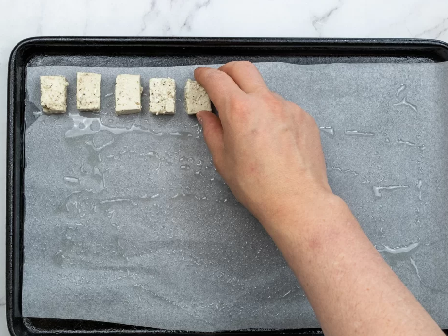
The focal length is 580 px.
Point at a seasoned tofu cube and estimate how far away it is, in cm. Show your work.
Pixel: (127, 94)
Edges: (127, 113), (128, 75)
Apparent span = √((128 − 127)² + (113 − 75)²) = 38 px
True span ≈ 3.4 cm
Distance from the camera = focal length × true span ÷ apparent span = 580 × 3.4 ÷ 38 = 51.9 cm
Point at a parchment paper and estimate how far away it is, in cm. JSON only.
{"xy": [189, 221], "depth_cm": 51.5}
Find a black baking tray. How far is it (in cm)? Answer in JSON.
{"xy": [180, 58], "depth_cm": 52.9}
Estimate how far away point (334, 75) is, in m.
0.521
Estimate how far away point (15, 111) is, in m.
0.512
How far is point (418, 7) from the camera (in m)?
0.547
